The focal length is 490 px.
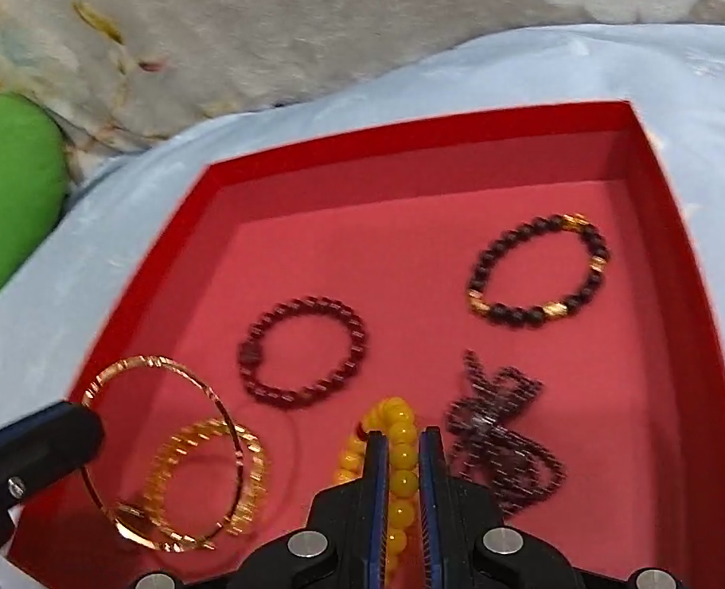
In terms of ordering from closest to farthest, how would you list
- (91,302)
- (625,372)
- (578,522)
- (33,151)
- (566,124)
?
(578,522) → (625,372) → (566,124) → (91,302) → (33,151)

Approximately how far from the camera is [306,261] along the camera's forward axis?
0.266 meters

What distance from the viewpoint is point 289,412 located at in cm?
20.2

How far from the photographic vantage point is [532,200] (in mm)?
238

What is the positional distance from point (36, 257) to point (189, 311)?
0.283 meters

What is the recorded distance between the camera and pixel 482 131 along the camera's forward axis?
0.758 ft

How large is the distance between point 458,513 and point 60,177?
0.592m

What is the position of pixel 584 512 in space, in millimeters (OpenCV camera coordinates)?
(70, 69, 134)

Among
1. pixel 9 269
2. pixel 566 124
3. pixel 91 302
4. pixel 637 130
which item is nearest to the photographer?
pixel 637 130

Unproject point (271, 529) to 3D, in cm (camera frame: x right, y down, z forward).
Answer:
(-3.5, 8.7, 16.8)

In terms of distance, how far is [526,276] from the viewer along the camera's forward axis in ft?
0.683

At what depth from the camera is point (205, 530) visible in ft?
0.570

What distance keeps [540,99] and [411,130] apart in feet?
0.288

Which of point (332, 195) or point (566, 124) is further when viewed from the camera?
point (332, 195)

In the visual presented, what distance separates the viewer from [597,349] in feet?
0.565

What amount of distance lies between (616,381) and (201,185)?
0.791 ft

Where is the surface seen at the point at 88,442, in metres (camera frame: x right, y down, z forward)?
(-0.084, 0.043, 0.129)

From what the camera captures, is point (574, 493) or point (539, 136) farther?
point (539, 136)

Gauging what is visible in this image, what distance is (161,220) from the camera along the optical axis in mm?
348

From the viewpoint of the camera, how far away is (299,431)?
0.194m

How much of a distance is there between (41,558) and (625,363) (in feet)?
0.806

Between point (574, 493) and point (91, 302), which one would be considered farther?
point (91, 302)

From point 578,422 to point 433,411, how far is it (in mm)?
55
